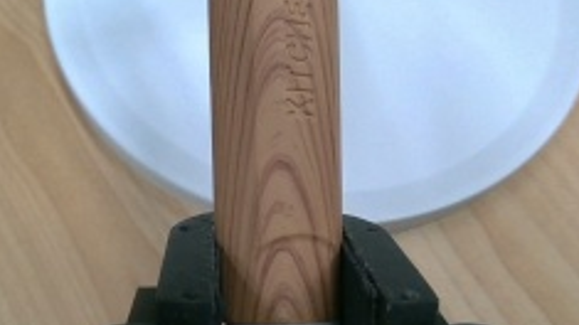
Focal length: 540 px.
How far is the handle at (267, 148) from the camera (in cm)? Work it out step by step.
True span: about 2.2 cm
Endpoints: (215, 149), (338, 147)
Span in the image = sqrt((338 - 215)^2 + (149 - 147)^2) = 123 px
Depth = focal length * true span / span in the image = 540 * 2.2 / 123 = 9.7 cm
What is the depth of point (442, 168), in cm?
18.0
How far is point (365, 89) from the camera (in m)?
0.19
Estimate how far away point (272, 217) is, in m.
0.09
